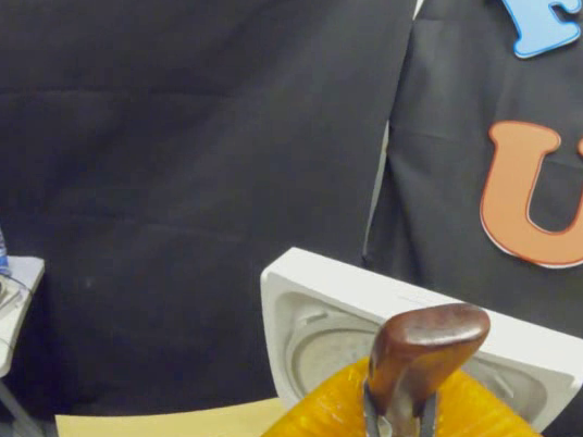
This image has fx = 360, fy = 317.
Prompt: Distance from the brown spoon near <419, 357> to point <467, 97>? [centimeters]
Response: 72.8cm

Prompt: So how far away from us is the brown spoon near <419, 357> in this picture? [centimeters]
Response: 7.9cm

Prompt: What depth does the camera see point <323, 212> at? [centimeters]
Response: 77.9cm

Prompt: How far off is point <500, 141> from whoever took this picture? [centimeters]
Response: 59.2cm

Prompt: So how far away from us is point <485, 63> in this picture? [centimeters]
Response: 60.5cm

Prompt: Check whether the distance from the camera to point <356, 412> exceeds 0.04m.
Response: Yes

